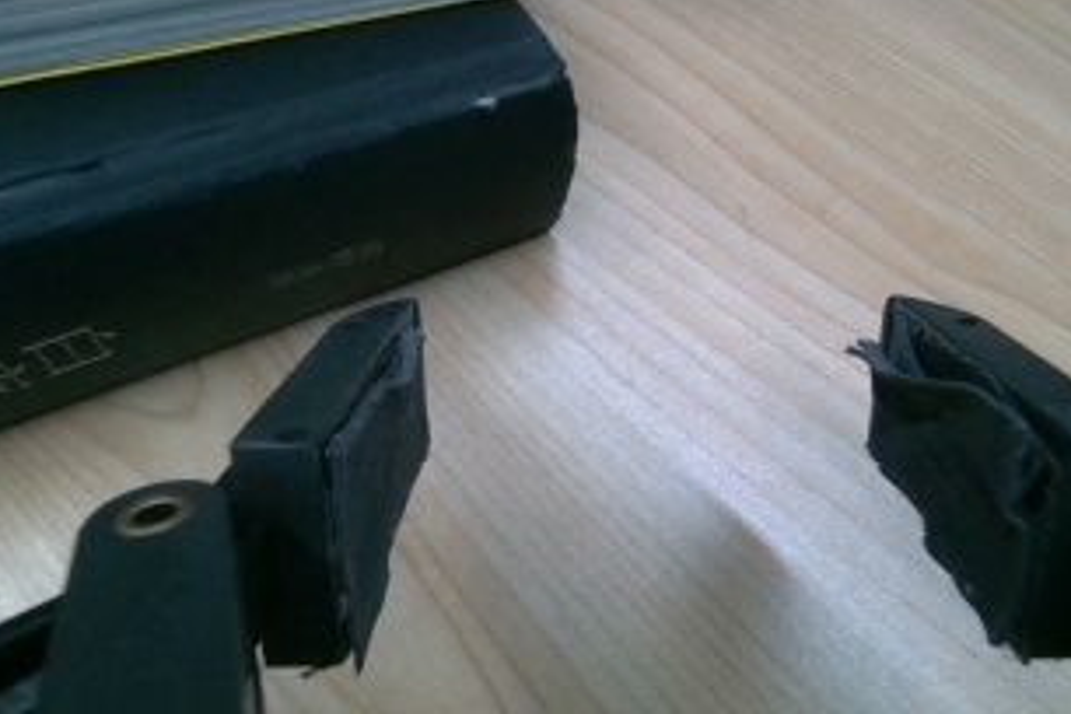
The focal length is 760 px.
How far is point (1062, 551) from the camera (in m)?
0.066
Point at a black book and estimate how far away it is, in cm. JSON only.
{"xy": [117, 215], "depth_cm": 10.0}
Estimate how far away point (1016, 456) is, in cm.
6.7
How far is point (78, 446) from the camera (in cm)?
11.7
